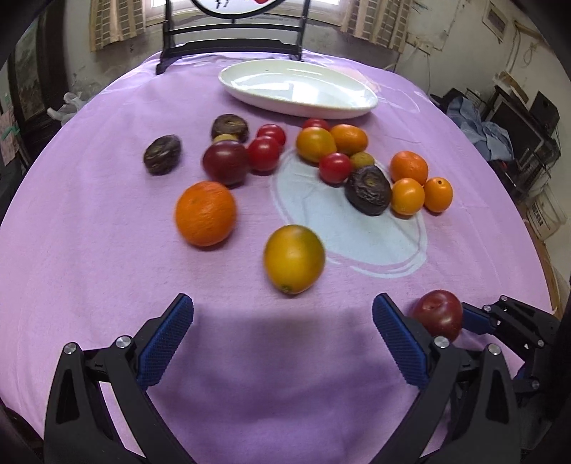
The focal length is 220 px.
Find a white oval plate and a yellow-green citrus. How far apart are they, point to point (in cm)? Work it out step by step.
White oval plate: at (298, 87), depth ≈ 31.7 cm
Yellow-green citrus: at (293, 259), depth ≈ 11.8 cm
Offset in the image plane ≈ 26.8 cm
Depth offset = 31.7 − 11.8 = 19.9 cm
Distance = √(offset in the image plane² + depth offset²) = √(26.8² + 19.9²) = 33.4 cm
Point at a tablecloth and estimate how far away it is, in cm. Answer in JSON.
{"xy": [107, 250], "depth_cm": 13.2}
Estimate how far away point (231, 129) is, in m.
0.203
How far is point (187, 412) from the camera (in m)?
0.088
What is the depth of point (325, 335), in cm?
12.5
